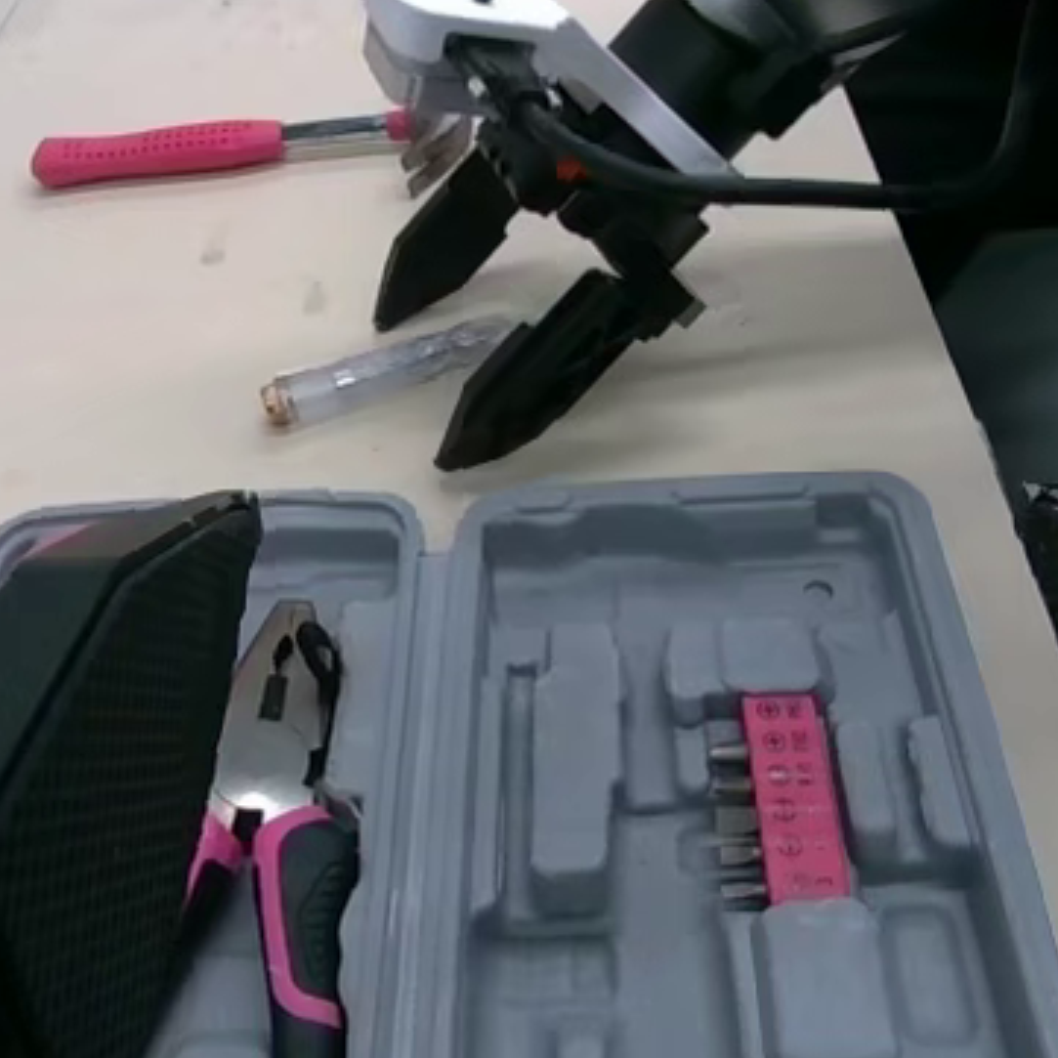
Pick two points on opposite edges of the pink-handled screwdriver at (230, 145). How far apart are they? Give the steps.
True size ≈ 15.2 cm
Opposite edges: (30, 166), (412, 127)
Apparent size = √((412 - 30)² + (166 - 127)²) = 384 px
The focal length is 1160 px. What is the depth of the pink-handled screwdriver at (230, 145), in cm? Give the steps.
Distance from the camera = focal length × true size / apparent size = 1160 × 15.2 / 384 = 45.9 cm
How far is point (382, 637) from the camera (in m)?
0.276
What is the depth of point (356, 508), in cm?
30.0
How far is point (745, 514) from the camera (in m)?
0.288
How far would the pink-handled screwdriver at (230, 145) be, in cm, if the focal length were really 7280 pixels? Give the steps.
Distance from the camera = focal length × true size / apparent size = 7280 × 15.2 / 384 = 288.2 cm
